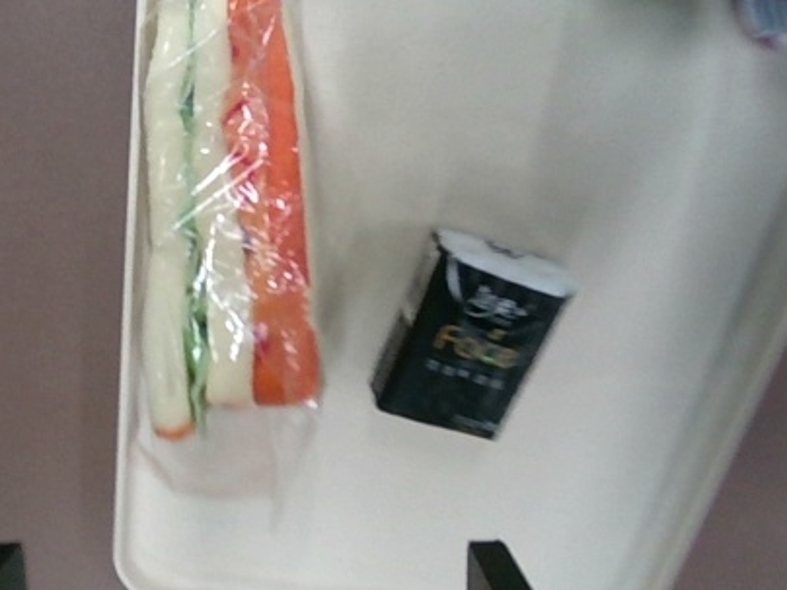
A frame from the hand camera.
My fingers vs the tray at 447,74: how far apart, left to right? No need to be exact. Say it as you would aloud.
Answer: right sixty-one millimetres
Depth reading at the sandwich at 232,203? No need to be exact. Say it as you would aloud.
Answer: two hundred twenty-three millimetres
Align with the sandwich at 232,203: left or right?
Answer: left
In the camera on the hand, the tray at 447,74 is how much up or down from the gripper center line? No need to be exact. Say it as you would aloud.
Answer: up one hundred fifteen millimetres
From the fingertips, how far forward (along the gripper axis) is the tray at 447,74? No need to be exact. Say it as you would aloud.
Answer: one hundred thirty millimetres
